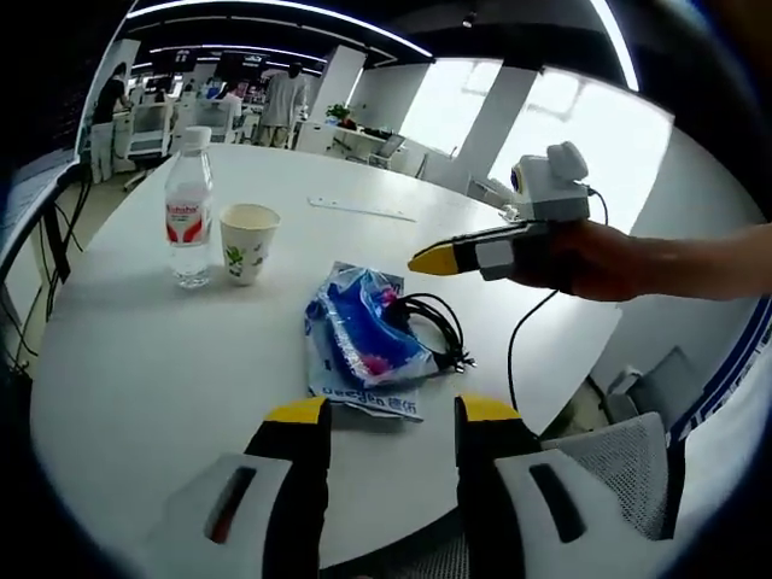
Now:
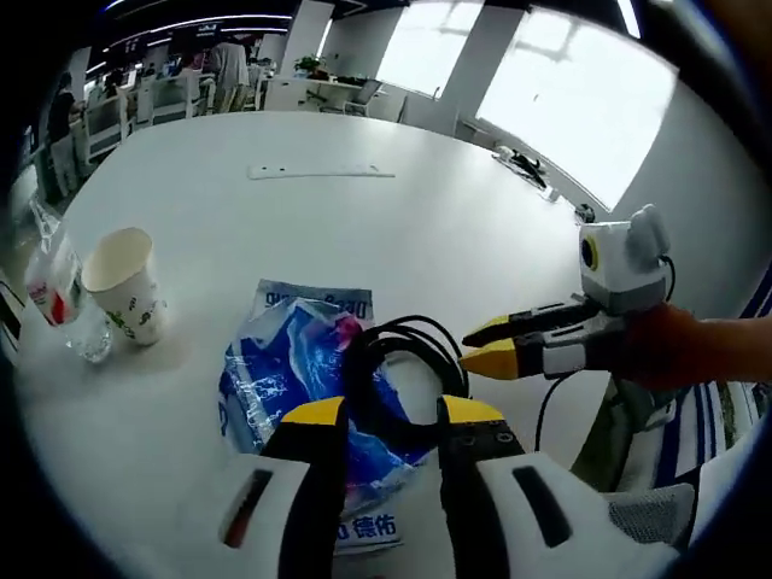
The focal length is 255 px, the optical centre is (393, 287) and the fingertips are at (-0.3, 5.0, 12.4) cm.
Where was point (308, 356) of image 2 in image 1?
[369, 303]
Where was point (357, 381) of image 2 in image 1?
[396, 324]
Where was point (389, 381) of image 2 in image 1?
[412, 330]
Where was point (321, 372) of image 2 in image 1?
[375, 313]
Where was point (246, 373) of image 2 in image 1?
[331, 305]
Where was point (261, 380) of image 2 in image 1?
[339, 311]
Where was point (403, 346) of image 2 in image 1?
[421, 313]
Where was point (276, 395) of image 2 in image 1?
[351, 321]
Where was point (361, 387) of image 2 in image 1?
[397, 325]
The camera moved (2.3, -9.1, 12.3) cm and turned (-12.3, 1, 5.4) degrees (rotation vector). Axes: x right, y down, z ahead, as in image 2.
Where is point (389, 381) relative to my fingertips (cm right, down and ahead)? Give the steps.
Same point in image 1: (412, 330)
Lens distortion: small
Corrected for the turn = (412, 330) rotated by (12.3, -1, -5.4) degrees = (409, 273)
Disparity in y = 273 - 381 = -108 px
Pixels from centre = 273 - 287 = -14 px
Depth = (focal length × move down - pixels from centre × move ahead) / disparity = (255 × (-9.1) - (-14) × 12.3) / (-108) = (-2320.5 - (-172.2)) / (-108) = -2148.3 / (-108) = 19.9 cm
Right of the camera ≈ -0.4 cm
Down from the camera ≈ 7.7 cm
From the fingertips = (right, down, depth) - fingertips = (-0.4, 7.7, 19.9) - (-0.3, 5.0, 12.4) = (-0.1, 2.7, 7.5) cm
Between the fingers? no
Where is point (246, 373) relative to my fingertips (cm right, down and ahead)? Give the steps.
Same point in image 1: (331, 305)
Lens distortion: too large to triangulate
Estimated depth ≈ 14.0 cm
Right of the camera ≈ -9.6 cm
Down from the camera ≈ 5.6 cm
From the fingertips = (right, down, depth) - fingertips = (-9.6, 5.6, 14.0) - (-0.3, 5.0, 12.4) = (-9.3, 0.6, 1.6) cm
Between the fingers? no
